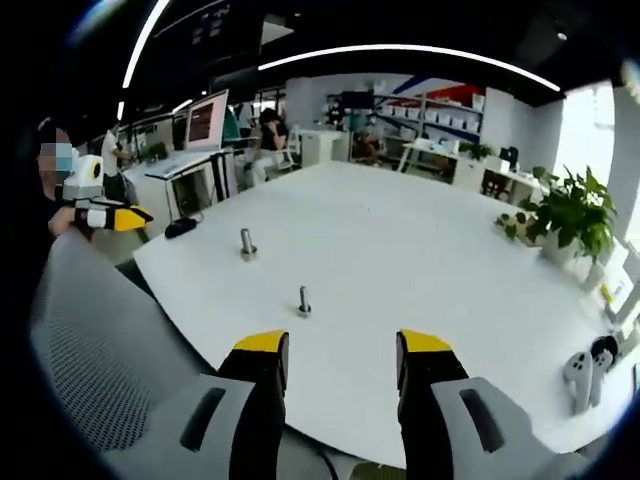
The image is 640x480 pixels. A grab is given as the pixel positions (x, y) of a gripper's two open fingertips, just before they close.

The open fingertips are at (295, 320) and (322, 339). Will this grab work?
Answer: No

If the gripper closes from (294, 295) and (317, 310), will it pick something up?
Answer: Yes

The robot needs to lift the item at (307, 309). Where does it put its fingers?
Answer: [[295, 298], [314, 309]]

